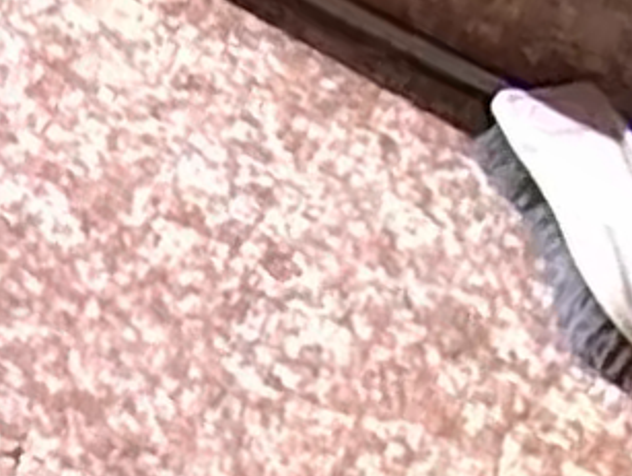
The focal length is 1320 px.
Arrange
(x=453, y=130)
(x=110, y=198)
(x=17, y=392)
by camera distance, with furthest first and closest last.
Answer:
1. (x=453, y=130)
2. (x=110, y=198)
3. (x=17, y=392)

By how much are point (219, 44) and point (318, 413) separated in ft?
0.624

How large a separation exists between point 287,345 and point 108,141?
121mm

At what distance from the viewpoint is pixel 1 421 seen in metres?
0.488

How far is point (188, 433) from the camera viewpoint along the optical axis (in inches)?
19.84

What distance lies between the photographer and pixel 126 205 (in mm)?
555

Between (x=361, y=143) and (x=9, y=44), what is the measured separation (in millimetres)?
163

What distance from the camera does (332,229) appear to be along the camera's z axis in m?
0.575

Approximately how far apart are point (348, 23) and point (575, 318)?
181mm

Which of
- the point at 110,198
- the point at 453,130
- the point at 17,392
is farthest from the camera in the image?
the point at 453,130

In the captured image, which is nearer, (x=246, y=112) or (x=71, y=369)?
(x=71, y=369)

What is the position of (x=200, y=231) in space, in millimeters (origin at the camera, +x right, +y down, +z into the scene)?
(-48, -3, 555)

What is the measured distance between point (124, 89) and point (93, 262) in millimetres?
94

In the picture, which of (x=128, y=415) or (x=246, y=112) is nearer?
(x=128, y=415)

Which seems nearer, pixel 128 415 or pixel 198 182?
pixel 128 415

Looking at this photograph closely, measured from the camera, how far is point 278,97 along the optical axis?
0.610 m

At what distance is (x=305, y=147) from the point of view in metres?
0.595

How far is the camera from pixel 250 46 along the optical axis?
0.623 metres

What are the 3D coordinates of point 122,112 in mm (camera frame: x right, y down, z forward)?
(-85, -55, 582)

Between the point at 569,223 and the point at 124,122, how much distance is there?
195 millimetres

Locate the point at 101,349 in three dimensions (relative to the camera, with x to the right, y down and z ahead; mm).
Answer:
(-84, 43, 513)

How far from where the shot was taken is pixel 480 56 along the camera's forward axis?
0.644m

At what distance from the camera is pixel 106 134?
0.574 meters
